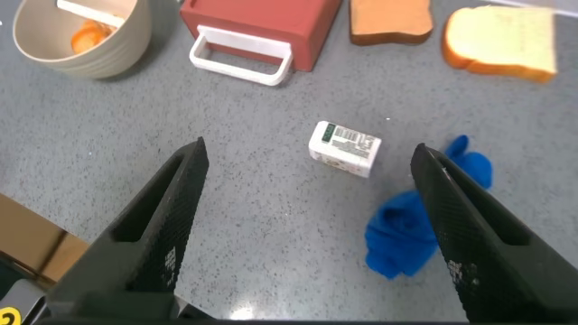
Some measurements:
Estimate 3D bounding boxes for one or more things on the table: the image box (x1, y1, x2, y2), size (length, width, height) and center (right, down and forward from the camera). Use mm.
1. small white box: [309, 121, 381, 178], [79, 47, 46], [68, -12, 371] mm

